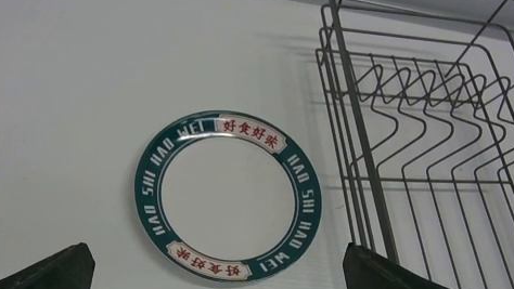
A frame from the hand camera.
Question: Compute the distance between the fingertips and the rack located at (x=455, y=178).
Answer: The gap is 0.428 m.

